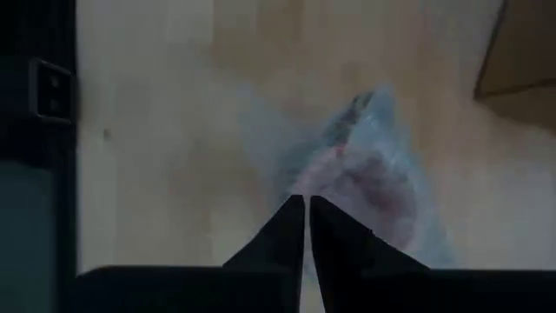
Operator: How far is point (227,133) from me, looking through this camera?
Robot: 273 mm
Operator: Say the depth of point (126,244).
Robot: 262 mm
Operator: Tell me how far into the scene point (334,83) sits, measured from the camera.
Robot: 288 mm
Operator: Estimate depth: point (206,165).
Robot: 271 mm
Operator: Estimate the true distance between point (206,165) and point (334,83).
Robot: 152 mm
